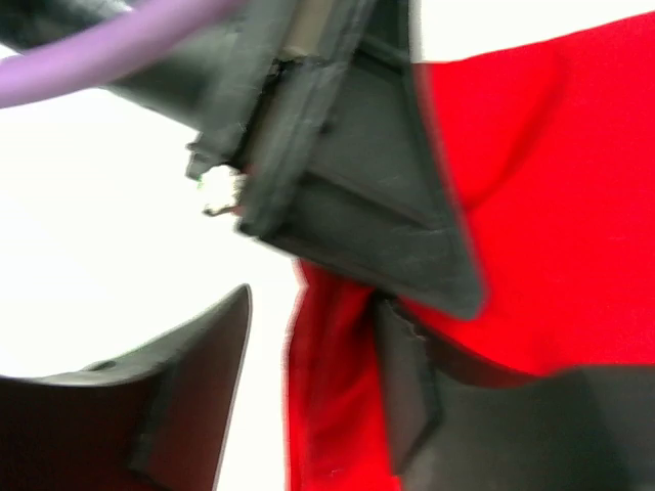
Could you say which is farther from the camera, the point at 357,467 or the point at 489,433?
the point at 357,467

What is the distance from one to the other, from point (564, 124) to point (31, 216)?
30.5 centimetres

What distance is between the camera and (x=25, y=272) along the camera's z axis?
25.5 cm

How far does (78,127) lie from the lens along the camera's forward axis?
0.816 feet

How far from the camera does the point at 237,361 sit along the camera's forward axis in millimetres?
121

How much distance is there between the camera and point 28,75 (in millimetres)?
69

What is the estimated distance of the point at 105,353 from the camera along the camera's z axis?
9.32 inches

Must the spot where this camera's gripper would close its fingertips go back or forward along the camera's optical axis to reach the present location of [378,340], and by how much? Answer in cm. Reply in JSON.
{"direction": "back", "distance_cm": 2.2}

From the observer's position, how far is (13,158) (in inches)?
10.29

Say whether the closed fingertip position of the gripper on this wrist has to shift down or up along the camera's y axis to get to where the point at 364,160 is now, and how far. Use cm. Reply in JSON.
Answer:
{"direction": "up", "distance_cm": 4.2}

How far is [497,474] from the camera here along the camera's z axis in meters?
0.05

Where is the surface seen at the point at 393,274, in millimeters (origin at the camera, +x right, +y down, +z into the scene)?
(20, 7, 124)

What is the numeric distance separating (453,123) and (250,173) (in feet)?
0.38

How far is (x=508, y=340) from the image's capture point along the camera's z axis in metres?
0.17

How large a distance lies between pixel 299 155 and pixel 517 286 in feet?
0.37

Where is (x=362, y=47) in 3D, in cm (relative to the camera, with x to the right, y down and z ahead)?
(1.0, -5.6, 10.9)

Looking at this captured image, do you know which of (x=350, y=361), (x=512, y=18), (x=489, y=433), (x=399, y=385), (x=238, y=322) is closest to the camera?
(x=489, y=433)

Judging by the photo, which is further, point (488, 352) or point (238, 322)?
point (488, 352)

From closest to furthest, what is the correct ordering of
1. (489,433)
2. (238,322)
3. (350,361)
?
(489,433) < (238,322) < (350,361)

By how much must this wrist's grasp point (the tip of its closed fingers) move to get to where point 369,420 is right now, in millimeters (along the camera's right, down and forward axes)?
(23, 52, 12)

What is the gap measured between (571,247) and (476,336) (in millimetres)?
52

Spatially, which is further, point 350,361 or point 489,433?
point 350,361

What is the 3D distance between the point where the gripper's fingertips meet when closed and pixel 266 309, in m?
0.07

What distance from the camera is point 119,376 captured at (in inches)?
2.58

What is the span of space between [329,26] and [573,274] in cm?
13.3

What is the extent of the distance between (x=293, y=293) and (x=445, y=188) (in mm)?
109

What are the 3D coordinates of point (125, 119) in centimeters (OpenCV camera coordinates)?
(-12.2, -8.0, 24.0)
